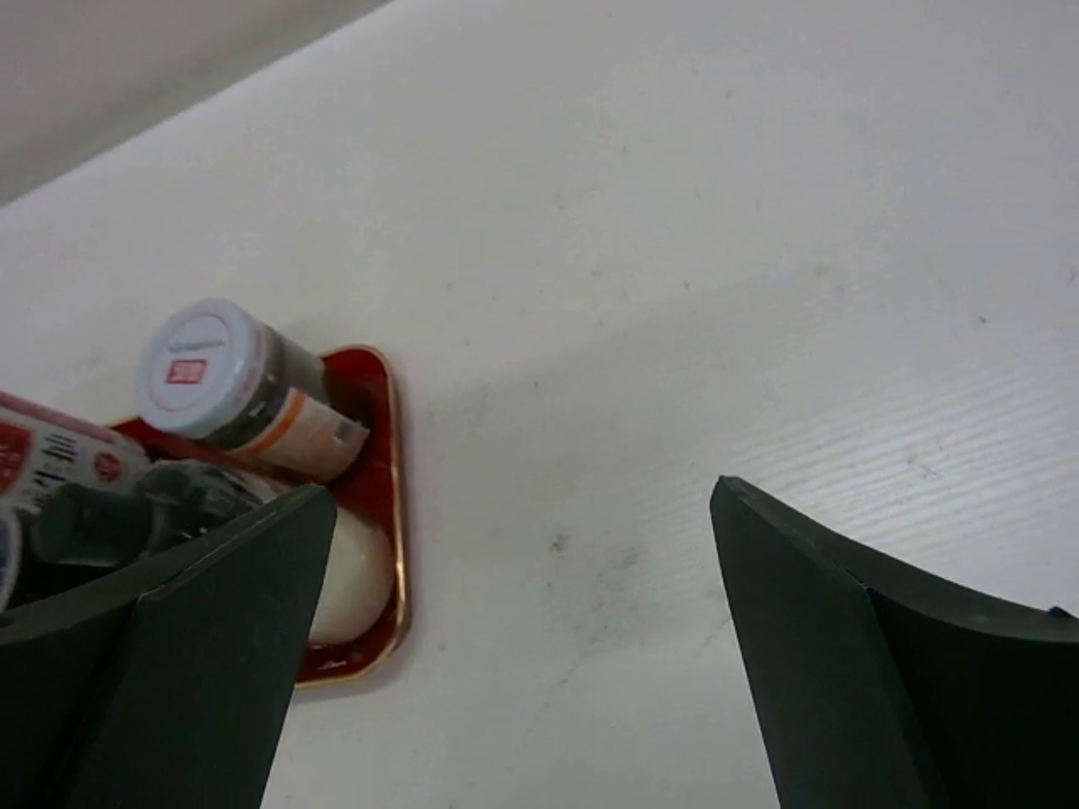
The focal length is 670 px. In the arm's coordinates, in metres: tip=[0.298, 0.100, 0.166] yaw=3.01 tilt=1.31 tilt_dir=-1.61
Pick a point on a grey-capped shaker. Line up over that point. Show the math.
Grey-capped shaker: pixel (228, 380)
Spot straight below the gripper: (658, 593)
Error right in the picture ≈ -0.146 m
Error up in the picture ≈ 0.079 m
Picture right, in the arm's axes = (cos(yaw), sin(yaw)) = (cos(3.01), sin(3.01)) = (-0.991, 0.131)
Picture up, in the arm's axes = (-sin(yaw), cos(yaw)) = (-0.131, -0.991)
Move = error right · picture right + error up · picture up = -0.146 · (-0.991, 0.131) + 0.079 · (-0.131, -0.991) = (0.134, -0.097) m
Goal = tip + move = (0.298, 0.100) + (0.134, -0.097) = (0.432, 0.003) m
Length of the move = √(0.134² + (-0.097)²) = 0.165 m
Lined up already (within 0.02 m)? 0.165 ≥ 0.02, so no
